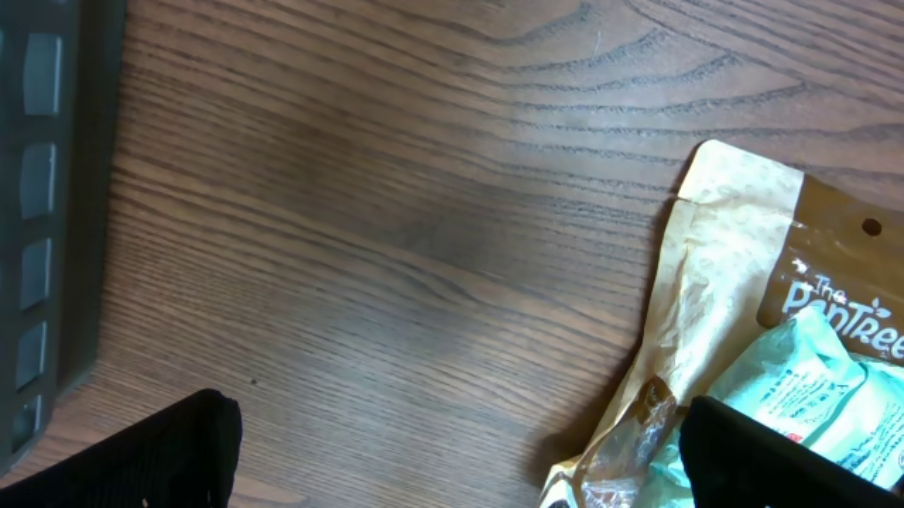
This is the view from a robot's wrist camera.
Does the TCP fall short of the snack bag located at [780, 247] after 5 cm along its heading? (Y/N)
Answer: Y.
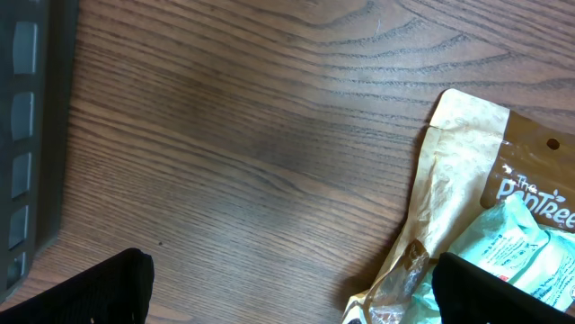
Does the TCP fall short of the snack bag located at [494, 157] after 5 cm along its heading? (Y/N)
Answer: Y.
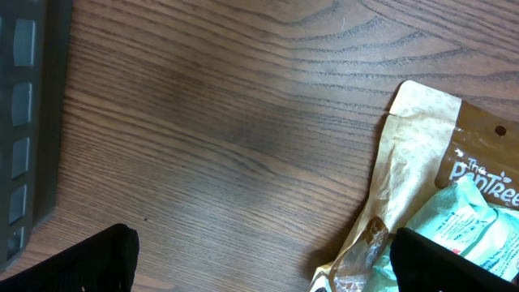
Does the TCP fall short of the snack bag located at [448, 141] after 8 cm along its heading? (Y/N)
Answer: Y.
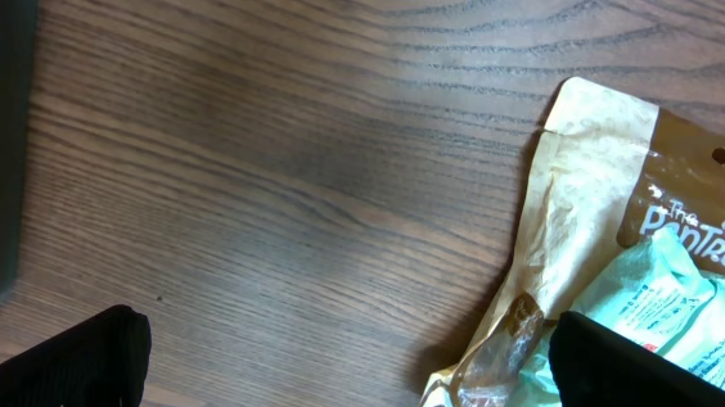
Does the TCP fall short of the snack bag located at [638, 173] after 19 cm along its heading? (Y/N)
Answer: N.
